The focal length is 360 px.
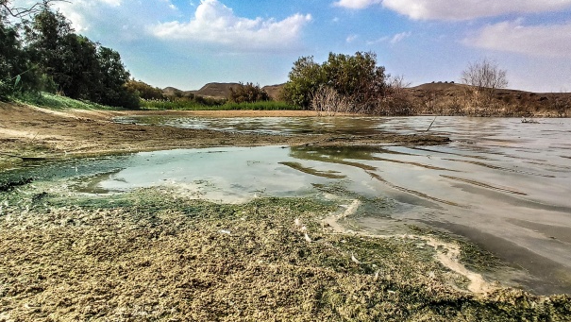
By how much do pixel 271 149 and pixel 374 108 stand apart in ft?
98.5

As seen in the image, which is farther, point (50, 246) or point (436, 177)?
point (436, 177)

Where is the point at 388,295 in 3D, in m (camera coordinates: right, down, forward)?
(0.44, 0.57, 1.48)

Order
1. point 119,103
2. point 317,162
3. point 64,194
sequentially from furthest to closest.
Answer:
point 119,103 > point 317,162 > point 64,194

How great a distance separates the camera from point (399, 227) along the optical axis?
2.43m

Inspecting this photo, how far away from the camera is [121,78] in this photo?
110ft

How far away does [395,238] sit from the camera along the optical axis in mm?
2202

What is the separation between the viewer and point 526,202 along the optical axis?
303cm

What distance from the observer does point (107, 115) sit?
17434mm

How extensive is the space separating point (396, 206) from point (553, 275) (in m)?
1.33

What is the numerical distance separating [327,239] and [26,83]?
14.4 m

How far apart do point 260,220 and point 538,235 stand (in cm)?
187

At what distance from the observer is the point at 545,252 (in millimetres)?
1979

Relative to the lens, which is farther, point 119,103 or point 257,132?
point 119,103

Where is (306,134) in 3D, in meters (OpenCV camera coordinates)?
(0.59, -0.71, 9.86)

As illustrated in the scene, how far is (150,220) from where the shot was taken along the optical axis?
244 cm

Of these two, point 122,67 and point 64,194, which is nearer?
point 64,194

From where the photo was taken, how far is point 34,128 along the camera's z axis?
26.0 ft

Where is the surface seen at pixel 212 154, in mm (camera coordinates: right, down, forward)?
(-1147, -98, 5901)

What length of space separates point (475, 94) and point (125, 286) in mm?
48277

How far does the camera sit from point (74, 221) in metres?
2.38

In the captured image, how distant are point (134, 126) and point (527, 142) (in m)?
10.8

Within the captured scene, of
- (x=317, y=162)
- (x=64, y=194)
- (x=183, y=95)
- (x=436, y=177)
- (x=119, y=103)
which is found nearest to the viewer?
(x=64, y=194)
